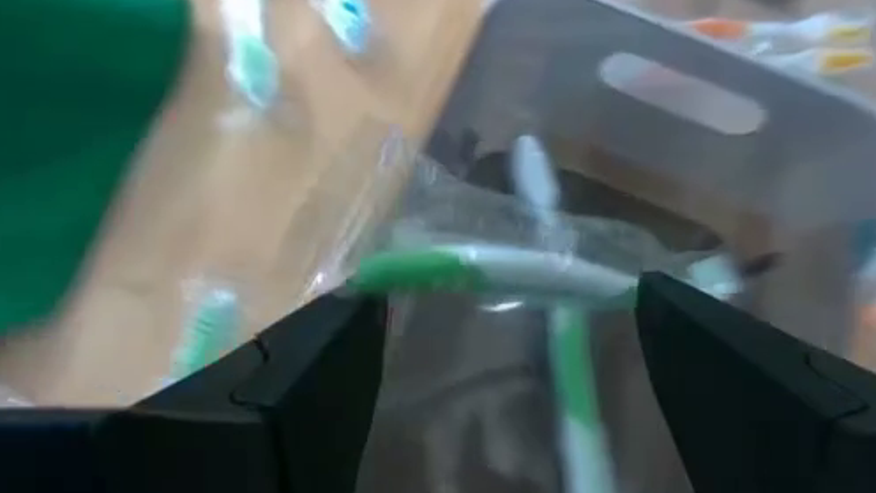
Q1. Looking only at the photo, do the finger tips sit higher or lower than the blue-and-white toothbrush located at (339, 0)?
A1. In the photo, the finger tips appear lower than the blue-and-white toothbrush located at (339, 0).

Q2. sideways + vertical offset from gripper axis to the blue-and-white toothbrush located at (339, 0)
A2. It's 6.5 cm left and 5.4 cm up.

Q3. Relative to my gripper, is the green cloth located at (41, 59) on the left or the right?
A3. Left!

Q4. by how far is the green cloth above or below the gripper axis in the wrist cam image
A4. The green cloth is 3.6 cm up.

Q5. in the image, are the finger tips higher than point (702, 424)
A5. Yes.

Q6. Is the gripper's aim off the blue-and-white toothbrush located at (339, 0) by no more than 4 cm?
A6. No.

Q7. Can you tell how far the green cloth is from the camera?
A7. Around 19.7 cm.

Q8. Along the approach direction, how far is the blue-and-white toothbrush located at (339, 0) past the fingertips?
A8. 17.0 cm ahead.

